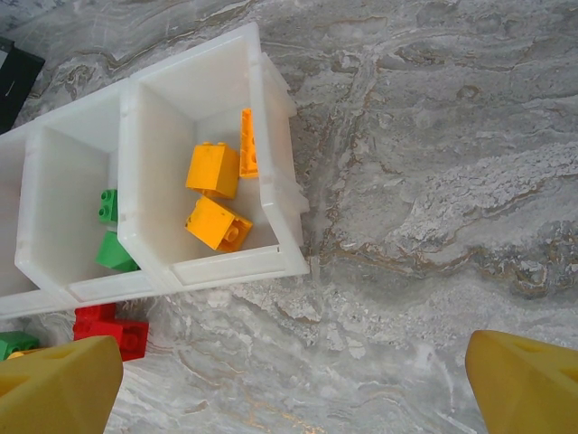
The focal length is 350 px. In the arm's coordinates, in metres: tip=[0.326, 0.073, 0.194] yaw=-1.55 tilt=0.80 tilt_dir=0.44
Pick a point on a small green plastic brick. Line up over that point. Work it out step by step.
Small green plastic brick: at (13, 341)
Where the gripper would land: (390, 328)
Gap right in the image ≈ -0.379 m
Gap up in the image ≈ -0.010 m
Image right, in the arm's axes = (cos(yaw), sin(yaw)) = (cos(-1.55), sin(-1.55)) = (0.021, -1.000)
Image up, in the arm's axes = (-sin(yaw), cos(yaw)) = (1.000, 0.021)
Move = gap right * image right + gap up * image up = -0.379 * (0.021, -1.000) + (-0.010) * (1.000, 0.021) = (-0.018, 0.379) m
Goal = tip + move = (0.326, 0.073) + (-0.018, 0.379) = (0.308, 0.452) m
Length of the move = sqrt((-0.018)^2 + 0.379^2) = 0.379 m
Lined up before moving (within 0.02 m)? 0.379 >= 0.02, so no
